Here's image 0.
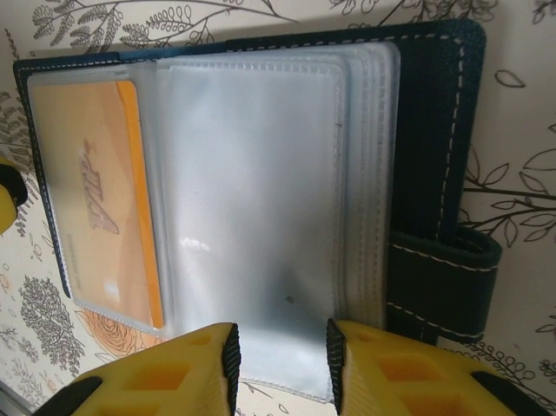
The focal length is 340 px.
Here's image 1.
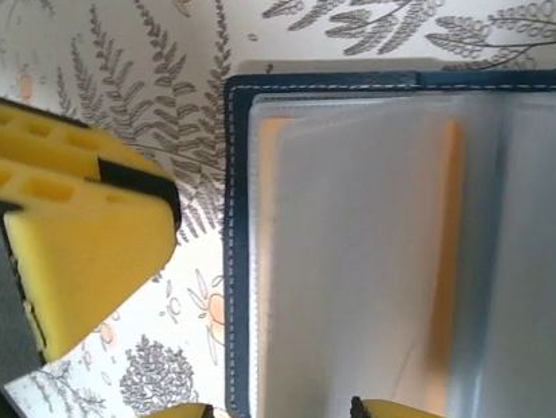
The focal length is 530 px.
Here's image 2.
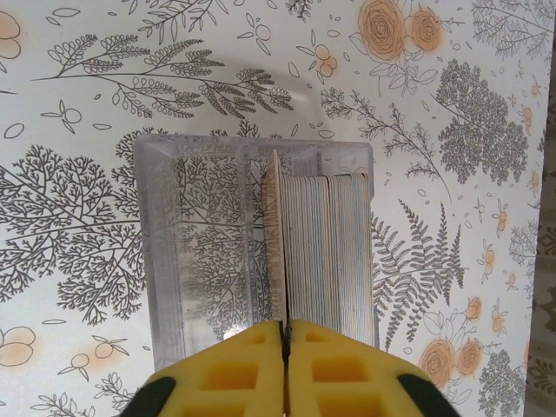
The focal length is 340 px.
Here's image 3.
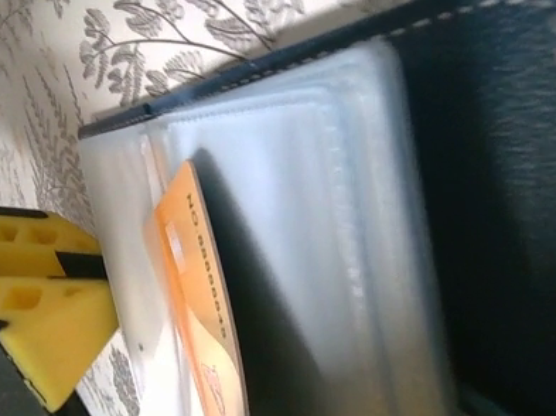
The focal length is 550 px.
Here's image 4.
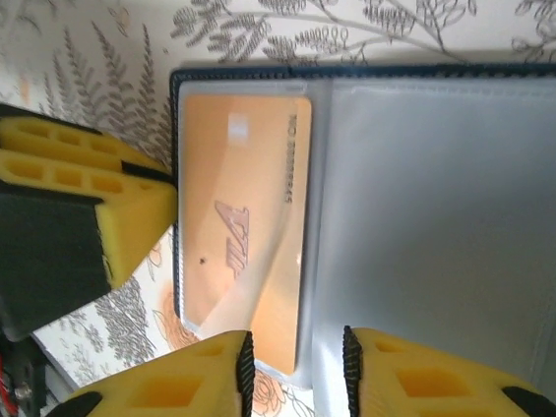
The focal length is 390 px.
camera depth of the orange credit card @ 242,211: 12.5 cm.
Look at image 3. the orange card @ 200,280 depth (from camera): 10.2 cm.
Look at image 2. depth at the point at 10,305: 12.6 cm.
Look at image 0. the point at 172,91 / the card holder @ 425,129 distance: 6.4 cm.
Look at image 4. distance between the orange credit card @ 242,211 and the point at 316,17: 6.2 cm.
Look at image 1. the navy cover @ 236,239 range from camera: 15.9 cm.
